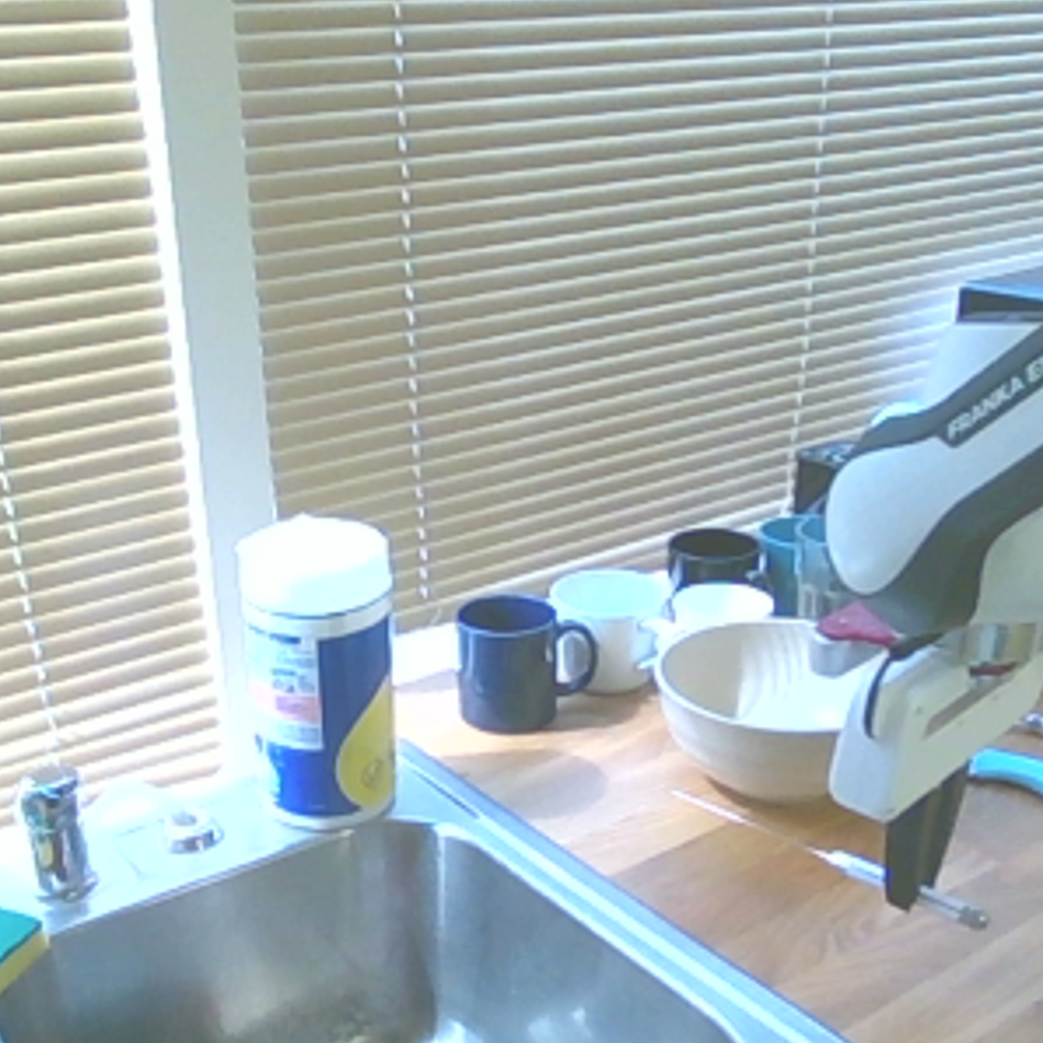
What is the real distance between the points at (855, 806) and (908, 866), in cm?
11.3
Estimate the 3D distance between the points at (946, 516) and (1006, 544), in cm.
2.7
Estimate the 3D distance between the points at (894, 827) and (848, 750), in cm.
11.3
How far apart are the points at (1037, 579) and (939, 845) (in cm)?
26.5
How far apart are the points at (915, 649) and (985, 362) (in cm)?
14.9
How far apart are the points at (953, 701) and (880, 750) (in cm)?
7.6
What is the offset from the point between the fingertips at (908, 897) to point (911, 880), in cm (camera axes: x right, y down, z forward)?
-0.7, -1.5, -2.2
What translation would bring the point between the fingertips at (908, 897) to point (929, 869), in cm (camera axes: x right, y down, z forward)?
0.4, -2.0, -2.1
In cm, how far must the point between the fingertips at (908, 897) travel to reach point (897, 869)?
3.0
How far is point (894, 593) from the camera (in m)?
0.604
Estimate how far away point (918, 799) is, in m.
0.780
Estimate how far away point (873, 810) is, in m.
0.718
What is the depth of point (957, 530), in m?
0.569
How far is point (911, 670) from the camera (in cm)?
72.7
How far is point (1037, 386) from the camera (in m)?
0.525
